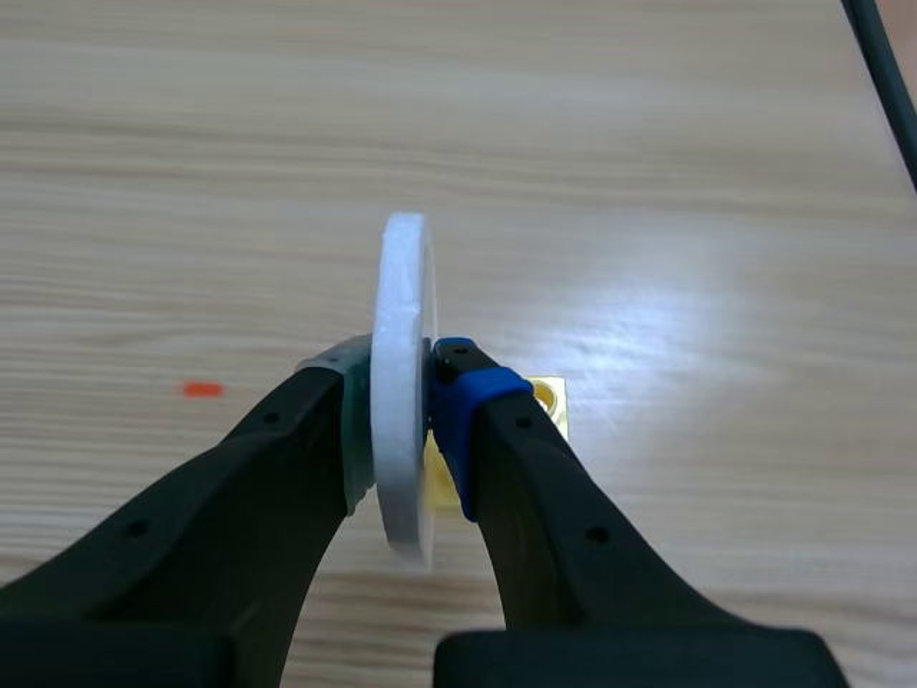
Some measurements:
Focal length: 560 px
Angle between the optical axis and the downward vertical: 25 deg
